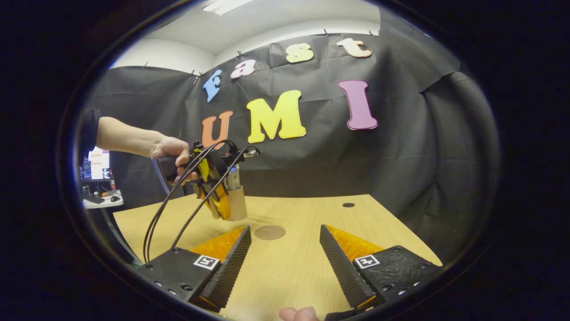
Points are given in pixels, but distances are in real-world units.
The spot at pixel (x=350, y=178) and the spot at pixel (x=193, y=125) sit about 1297 mm from each other.
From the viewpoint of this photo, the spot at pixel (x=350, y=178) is 651 mm away.
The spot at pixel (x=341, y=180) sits 666 mm from the camera.
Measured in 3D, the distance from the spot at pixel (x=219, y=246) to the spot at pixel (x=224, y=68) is 1497 mm.
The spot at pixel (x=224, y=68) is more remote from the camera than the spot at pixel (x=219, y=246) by 858 mm.
